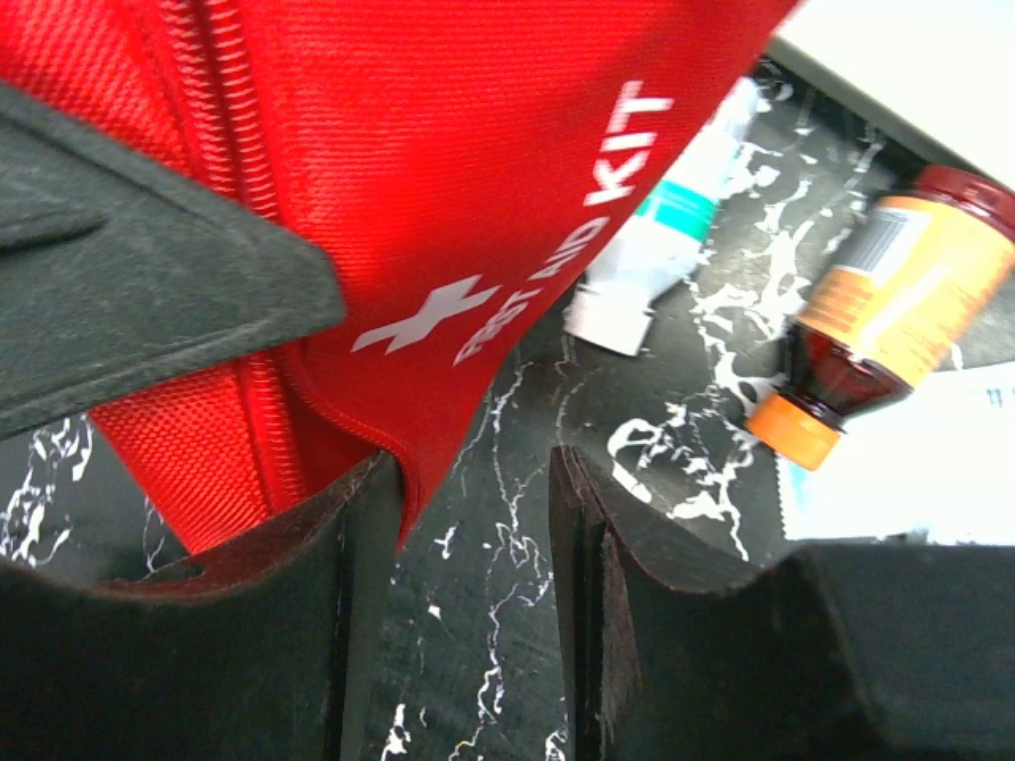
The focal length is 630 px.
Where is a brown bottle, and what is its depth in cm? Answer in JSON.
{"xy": [911, 278], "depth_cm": 18.3}
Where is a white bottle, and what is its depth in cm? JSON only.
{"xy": [654, 252], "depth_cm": 21.0}
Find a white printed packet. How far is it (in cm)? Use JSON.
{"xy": [922, 466], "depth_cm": 22.0}
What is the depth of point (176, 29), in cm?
8.1
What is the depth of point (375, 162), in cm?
9.4
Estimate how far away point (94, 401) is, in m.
0.086
